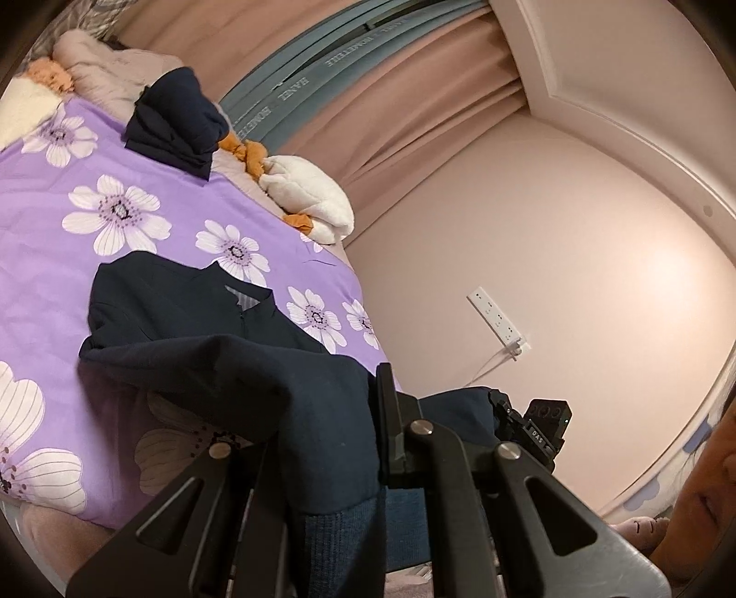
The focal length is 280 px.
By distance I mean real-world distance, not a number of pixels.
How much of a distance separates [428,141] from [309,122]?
0.77 m

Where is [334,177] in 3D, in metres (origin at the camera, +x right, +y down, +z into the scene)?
(-0.210, -0.740, 1.589)

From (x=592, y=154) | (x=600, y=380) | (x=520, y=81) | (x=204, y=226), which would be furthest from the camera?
(x=520, y=81)

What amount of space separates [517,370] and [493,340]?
184 millimetres

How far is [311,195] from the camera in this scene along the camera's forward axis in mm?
990

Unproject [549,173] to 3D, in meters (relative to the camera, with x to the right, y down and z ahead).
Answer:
(1.096, -0.772, 1.341)

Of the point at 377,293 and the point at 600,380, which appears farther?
the point at 377,293

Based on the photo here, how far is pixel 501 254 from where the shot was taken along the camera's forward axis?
1.34m

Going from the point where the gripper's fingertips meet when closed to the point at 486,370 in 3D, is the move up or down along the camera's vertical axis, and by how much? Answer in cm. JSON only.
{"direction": "down", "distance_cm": 27.9}

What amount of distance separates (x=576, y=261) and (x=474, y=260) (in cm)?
55.1

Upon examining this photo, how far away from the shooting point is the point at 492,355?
3.838 ft

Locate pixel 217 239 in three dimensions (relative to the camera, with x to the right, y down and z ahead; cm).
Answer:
(-36.5, -14.5, 60.1)

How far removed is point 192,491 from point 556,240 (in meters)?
1.56

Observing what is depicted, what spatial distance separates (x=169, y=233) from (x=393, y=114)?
1450mm

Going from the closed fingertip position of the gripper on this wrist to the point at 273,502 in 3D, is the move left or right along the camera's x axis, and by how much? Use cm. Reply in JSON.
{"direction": "left", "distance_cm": 2.2}

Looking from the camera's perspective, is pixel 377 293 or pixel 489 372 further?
pixel 377 293

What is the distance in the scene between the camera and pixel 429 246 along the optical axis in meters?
1.60

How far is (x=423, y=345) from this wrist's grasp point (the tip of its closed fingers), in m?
1.29

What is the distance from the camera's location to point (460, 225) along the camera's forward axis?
5.044ft

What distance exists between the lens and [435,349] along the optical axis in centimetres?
133.3

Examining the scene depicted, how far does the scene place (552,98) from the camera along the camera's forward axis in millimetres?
1222

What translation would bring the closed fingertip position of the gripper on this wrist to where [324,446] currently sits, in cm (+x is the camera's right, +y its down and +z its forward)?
(-1.1, 0.3, -6.4)

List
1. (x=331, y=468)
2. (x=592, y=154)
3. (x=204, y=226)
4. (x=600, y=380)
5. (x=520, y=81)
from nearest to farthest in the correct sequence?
(x=331, y=468)
(x=204, y=226)
(x=600, y=380)
(x=592, y=154)
(x=520, y=81)

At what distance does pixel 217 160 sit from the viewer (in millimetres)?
732

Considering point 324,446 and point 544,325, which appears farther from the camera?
point 544,325

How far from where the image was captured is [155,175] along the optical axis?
492 mm

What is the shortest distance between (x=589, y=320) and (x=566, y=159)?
3.513ft
